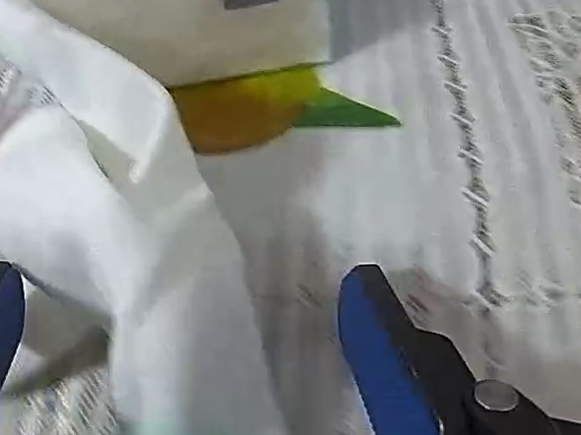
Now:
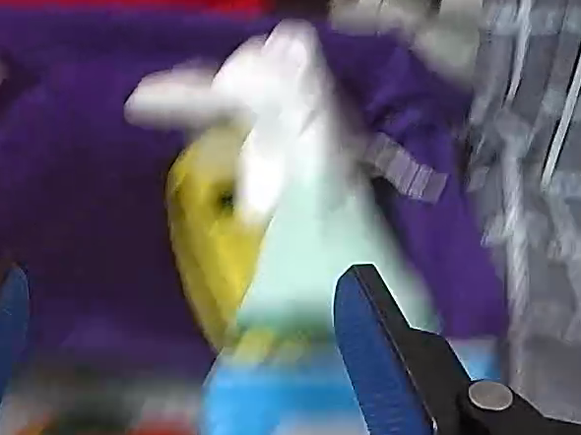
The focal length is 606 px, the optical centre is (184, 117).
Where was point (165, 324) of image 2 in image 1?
out of view
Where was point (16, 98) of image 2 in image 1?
out of view
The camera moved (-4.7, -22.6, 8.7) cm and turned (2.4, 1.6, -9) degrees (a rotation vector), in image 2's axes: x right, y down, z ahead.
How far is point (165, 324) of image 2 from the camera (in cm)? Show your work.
Same point in image 1: out of view, so can't triangulate
Estimated depth ≈ 23.5 cm
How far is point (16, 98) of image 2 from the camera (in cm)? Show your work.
Same point in image 1: out of view, so can't triangulate
Estimated depth ≈ 35.5 cm
